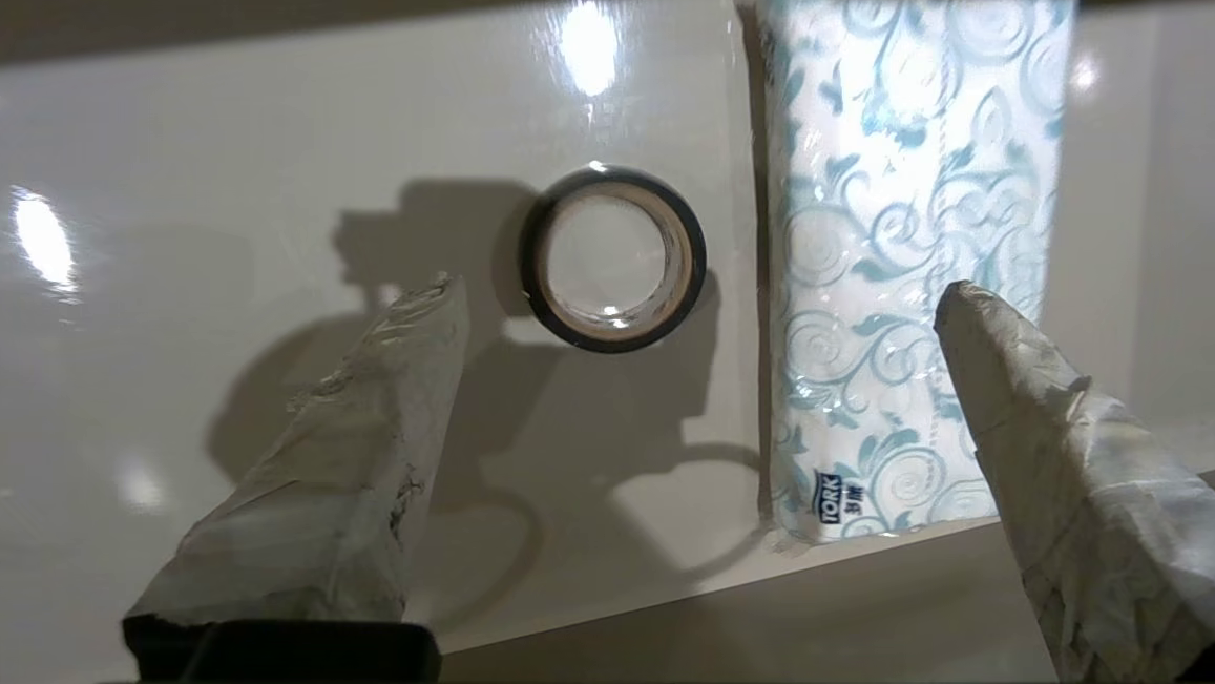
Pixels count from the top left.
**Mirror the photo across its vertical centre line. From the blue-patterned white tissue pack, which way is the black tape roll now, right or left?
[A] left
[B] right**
B

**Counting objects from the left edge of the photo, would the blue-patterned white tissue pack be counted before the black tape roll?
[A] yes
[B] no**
B

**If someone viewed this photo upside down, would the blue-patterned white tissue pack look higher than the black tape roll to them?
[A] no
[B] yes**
A

